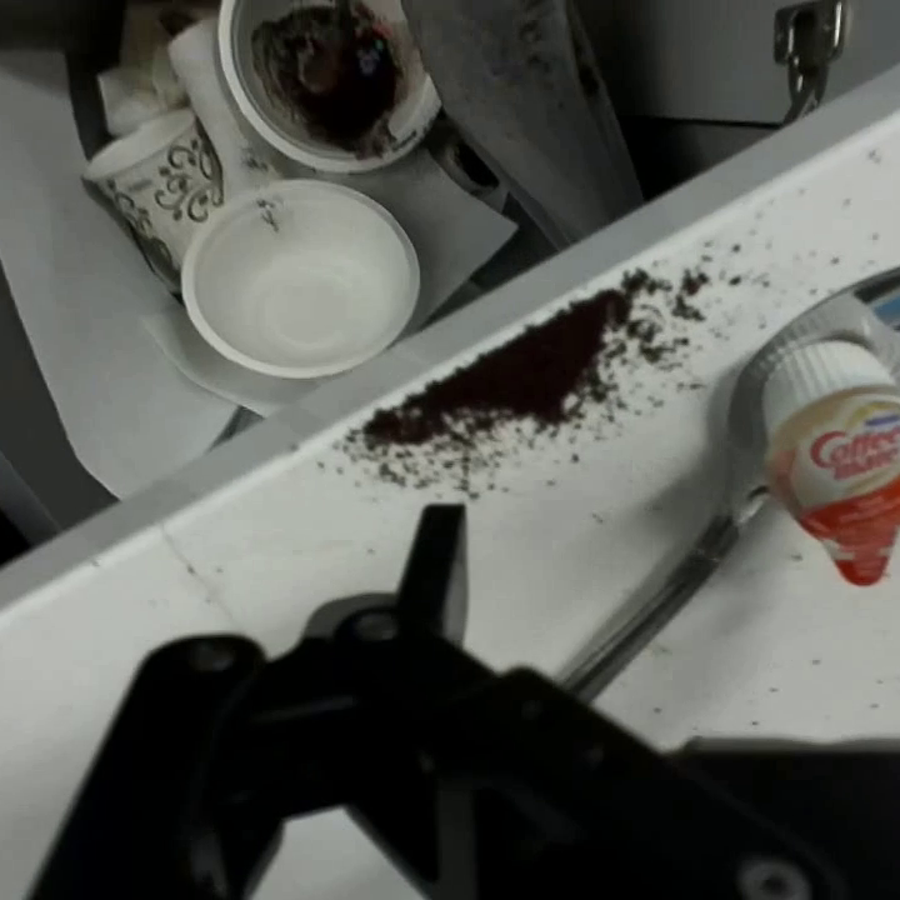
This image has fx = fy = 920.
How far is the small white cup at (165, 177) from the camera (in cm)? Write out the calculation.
Physical size ≈ 8.0 cm
Edges: (129, 135), (203, 223)
Size in pixels = √((203 − 129)² + (223 − 135)²) = 115 px
Depth = focal length × physical size / size in pixels = 920 × 8.0 / 115 = 64.0 cm
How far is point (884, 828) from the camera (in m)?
0.09
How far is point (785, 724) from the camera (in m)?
0.23
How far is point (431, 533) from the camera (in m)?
0.14
